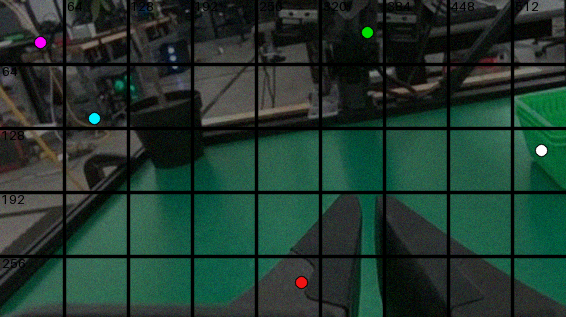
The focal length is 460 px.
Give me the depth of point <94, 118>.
about 473.4 centimeters
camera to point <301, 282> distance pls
about 6.5 centimeters
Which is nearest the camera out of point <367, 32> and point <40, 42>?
point <367, 32>
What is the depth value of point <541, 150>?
about 45.8 centimeters
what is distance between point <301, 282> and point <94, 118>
about 505.3 centimeters
